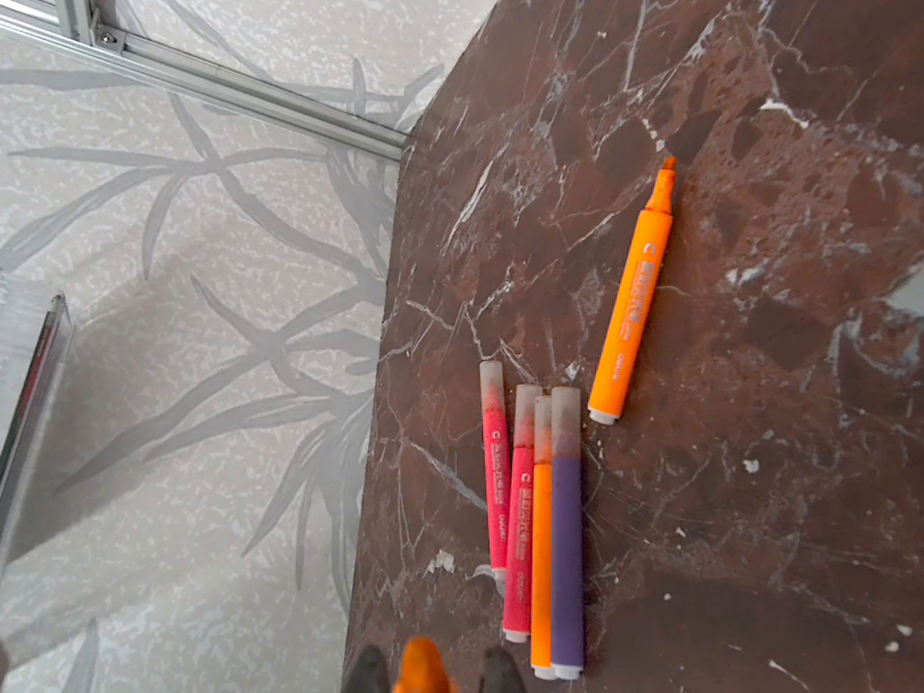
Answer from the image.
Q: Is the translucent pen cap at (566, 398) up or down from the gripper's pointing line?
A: To aim directly at the translucent pen cap at (566, 398), the end effector must shift, in its own frame, down.
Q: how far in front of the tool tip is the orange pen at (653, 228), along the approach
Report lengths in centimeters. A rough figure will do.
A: For the fingertips to be even with the orange pen at (653, 228), the arm must advance 21 cm.
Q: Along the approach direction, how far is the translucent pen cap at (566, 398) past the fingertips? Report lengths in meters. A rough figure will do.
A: The approach depth from the fingertips to the translucent pen cap at (566, 398) is about 0.21 m.
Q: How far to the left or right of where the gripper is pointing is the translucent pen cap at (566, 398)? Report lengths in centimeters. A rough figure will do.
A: Seen from the wrist camera, the translucent pen cap at (566, 398) is offset from the fingertips by 8 cm right.
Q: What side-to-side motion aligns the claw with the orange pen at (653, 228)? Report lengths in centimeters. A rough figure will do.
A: Compared with the fingertips, the orange pen at (653, 228) sits off to the side by 11 cm right.
